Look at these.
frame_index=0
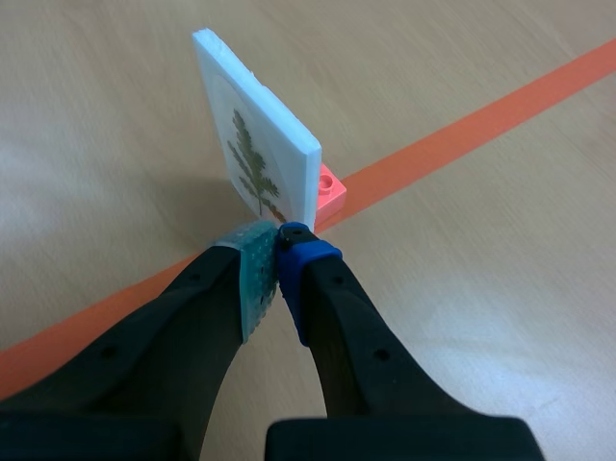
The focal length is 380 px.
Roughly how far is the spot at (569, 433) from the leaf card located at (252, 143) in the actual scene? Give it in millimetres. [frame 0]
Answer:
Approx. 179 millimeters
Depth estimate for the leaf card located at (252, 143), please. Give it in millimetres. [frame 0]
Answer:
Approx. 123 millimeters
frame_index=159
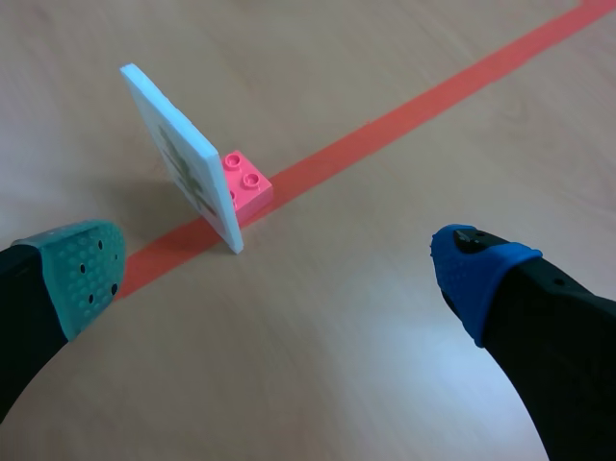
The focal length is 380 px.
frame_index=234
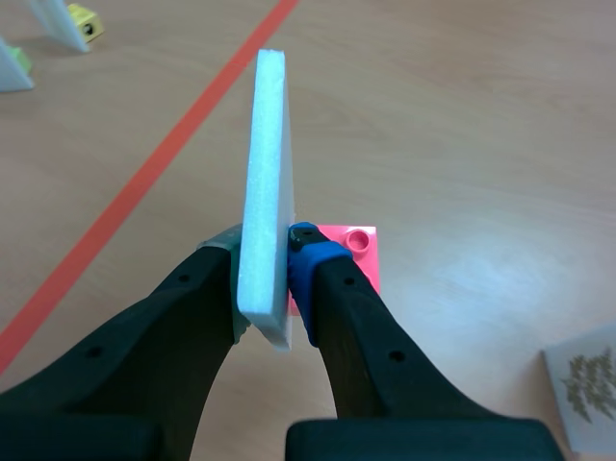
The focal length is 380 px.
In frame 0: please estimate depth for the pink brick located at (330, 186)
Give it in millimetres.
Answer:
Approx. 177 millimeters
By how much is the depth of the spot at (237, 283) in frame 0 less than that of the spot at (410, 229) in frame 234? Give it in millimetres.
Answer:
184 millimeters
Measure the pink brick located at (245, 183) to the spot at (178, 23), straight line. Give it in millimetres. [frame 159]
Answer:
Approx. 162 millimeters
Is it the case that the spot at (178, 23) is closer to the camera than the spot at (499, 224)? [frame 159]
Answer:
Nope
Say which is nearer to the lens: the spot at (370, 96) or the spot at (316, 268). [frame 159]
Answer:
The spot at (316, 268)
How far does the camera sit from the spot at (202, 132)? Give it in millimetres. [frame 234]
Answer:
Approx. 335 millimeters
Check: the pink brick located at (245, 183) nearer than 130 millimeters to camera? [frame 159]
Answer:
Nope
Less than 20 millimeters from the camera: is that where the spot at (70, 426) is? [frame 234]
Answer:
Nope
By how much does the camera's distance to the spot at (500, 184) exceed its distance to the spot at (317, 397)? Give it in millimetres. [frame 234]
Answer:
Approx. 75 millimeters
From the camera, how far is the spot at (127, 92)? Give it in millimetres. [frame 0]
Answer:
Approx. 222 millimeters
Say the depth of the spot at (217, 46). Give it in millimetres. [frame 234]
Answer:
Approx. 395 millimeters
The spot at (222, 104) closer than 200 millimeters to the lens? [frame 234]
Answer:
Nope
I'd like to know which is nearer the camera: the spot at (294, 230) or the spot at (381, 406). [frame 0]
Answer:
The spot at (381, 406)
